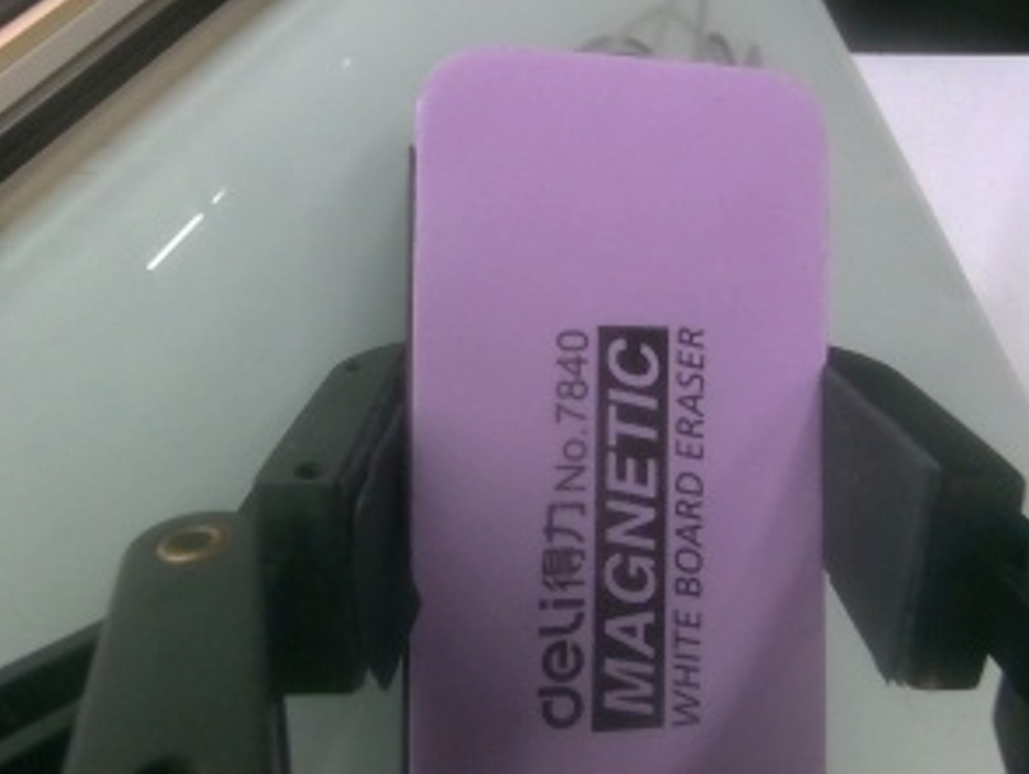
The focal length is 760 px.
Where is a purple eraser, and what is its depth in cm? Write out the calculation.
Position in the image: (617, 351)
Endpoints: (411, 413), (817, 413)
Size in the image = 817 - 411 = 406 px
True size: about 4.4 cm
Depth = focal length * true size / size in the image = 760 * 4.4 / 406 = 8.2 cm
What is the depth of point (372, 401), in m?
0.079
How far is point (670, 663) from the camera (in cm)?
7.7
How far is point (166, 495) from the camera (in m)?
0.090
